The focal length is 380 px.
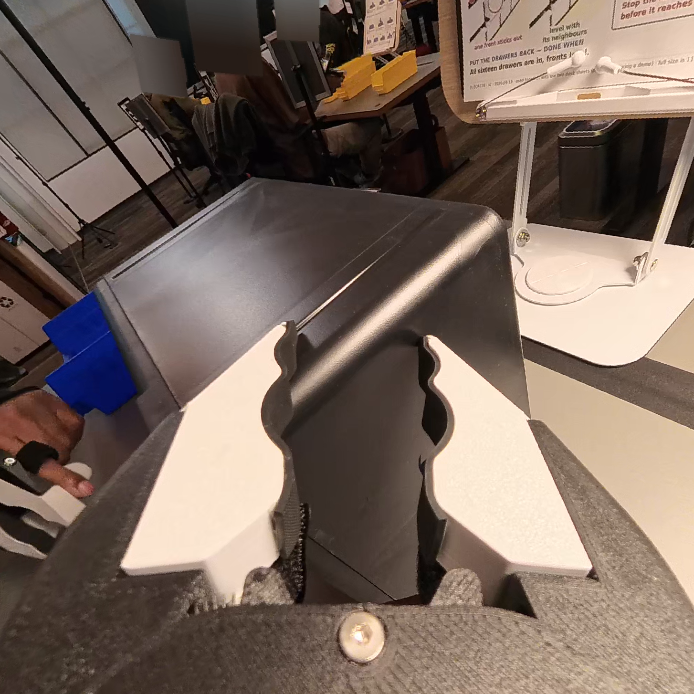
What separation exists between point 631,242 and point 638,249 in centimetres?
1.6

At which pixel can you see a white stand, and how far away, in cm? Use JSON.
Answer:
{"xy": [599, 301], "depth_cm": 36.7}

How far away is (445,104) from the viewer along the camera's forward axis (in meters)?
3.902

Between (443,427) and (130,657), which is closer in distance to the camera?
(130,657)

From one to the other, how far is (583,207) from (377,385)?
2.076 meters

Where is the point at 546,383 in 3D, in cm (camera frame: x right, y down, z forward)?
(17.9, 3.4, 33.3)

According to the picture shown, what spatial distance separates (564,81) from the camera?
330 millimetres

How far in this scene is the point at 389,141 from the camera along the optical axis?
13.233 feet

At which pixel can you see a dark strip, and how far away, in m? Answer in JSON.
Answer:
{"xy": [673, 400], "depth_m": 0.279}

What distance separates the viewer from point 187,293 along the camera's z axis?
223 millimetres

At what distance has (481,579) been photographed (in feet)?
0.207

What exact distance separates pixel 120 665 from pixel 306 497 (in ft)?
0.334

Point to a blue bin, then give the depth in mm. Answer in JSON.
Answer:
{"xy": [88, 361], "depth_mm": 542}

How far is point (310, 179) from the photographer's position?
235.6 centimetres

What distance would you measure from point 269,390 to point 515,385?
0.165 m

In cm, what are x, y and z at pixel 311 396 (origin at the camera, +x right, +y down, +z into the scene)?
(-1.2, 1.8, 13.1)

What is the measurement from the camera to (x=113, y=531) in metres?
0.066

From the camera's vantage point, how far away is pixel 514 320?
0.191 m
